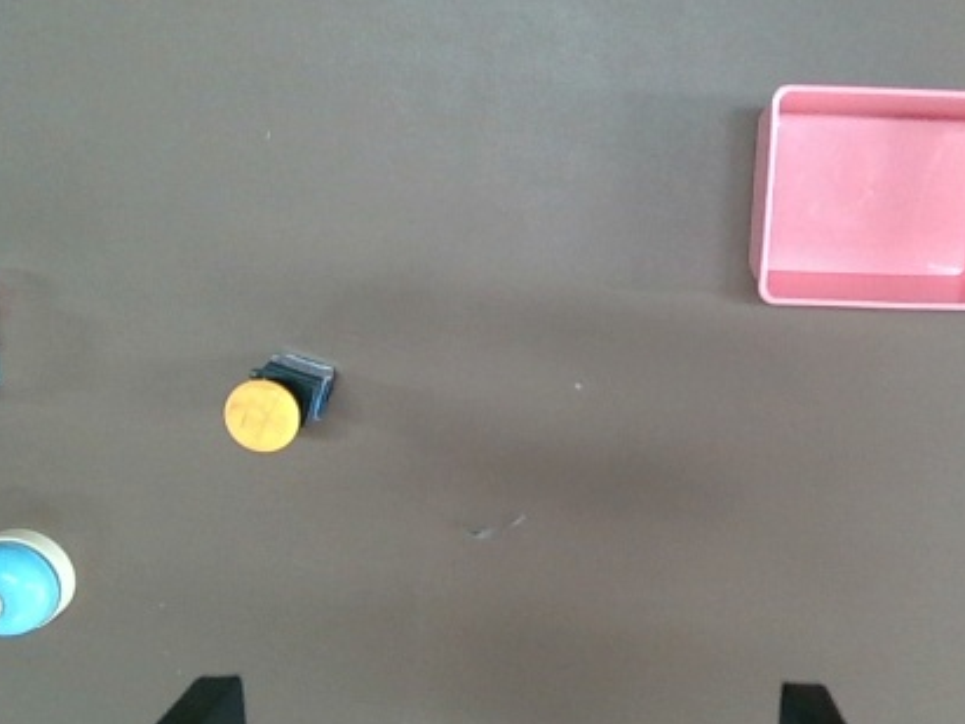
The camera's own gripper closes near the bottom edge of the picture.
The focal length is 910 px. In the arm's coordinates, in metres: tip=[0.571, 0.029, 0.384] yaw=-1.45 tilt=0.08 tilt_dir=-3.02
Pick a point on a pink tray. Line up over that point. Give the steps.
Pink tray: pixel (895, 196)
Spot straight below the gripper: (556, 347)
Offset right in the image ≈ 0.197 m
Offset up in the image ≈ 0.086 m
Image right, in the arm's axes = (cos(yaw), sin(yaw)) = (cos(-1.45), sin(-1.45)) = (0.121, -0.993)
Image up, in the arm's axes = (-sin(yaw), cos(yaw)) = (0.993, 0.121)
Move = offset right × image right + offset up × image up = 0.197 × (0.121, -0.993) + 0.086 × (0.993, 0.121) = (0.109, -0.185) m
New position = tip + move = (0.571, 0.029) + (0.109, -0.185) = (0.680, -0.156) m
Distance to move = √(0.109² + (-0.185)²) = 0.215 m
Already lined up (within 0.02 m)? 0.215 ≥ 0.02, so no
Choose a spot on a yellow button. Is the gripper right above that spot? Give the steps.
Yellow button: pixel (264, 419)
Spot straight below the gripper: (556, 347)
Offset right in the image ≈ -0.149 m
Offset up in the image ≈ -0.020 m
Image right, in the arm's axes = (cos(yaw), sin(yaw)) = (cos(-1.45), sin(-1.45)) = (0.121, -0.993)
Image up, in the arm's axes = (-sin(yaw), cos(yaw)) = (0.993, 0.121)
Move = offset right × image right + offset up × image up = -0.149 × (0.121, -0.993) + (-0.020) × (0.993, 0.121) = (-0.038, 0.146) m
New position = tip + move = (0.571, 0.029) + (-0.038, 0.146) = (0.533, 0.175) m
Distance to move = √((-0.038)² + 0.146²) = 0.151 m
Lined up (within 0.02 m)? 0.151 ≥ 0.02, so no
